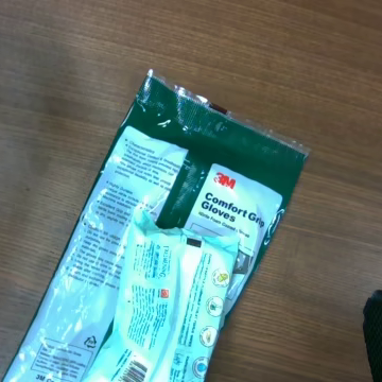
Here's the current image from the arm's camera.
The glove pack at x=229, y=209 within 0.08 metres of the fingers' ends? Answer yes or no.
no
